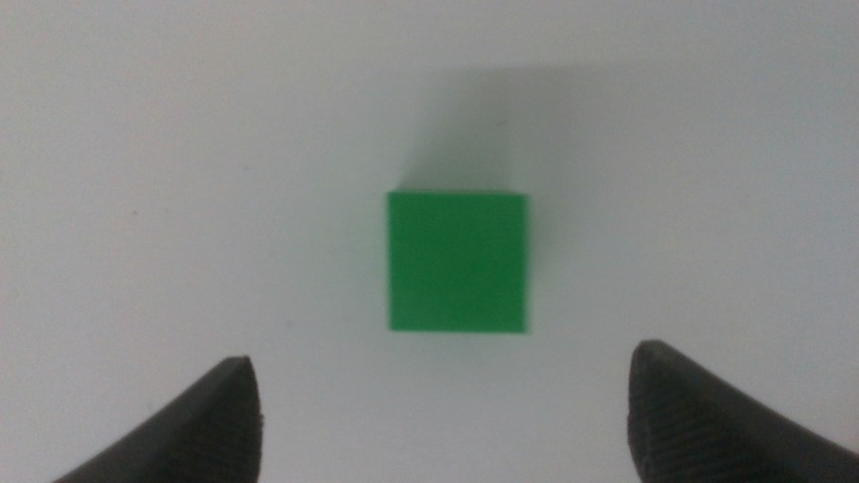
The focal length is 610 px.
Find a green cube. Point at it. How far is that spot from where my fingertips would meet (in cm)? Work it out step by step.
Where the fingertips would meet: pixel (455, 390), depth ≈ 11.9 cm
Green cube: pixel (458, 230), depth ≈ 20.5 cm
Forward = object depth - fingertip depth = 20.5 - 11.9 = 8.6 cm
Right of the fingertips ≈ 0.4 cm
Down from the fingertips ≈ -3.3 cm
Straight-line distance = sqrt(forward^2 + right^2 + down^2) = sqrt(8.6^2 + 0.4^2 + (-3.3)^2) = 9.2 cm
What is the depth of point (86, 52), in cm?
24.8
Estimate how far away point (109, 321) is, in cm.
26.0
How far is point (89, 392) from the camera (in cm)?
26.3
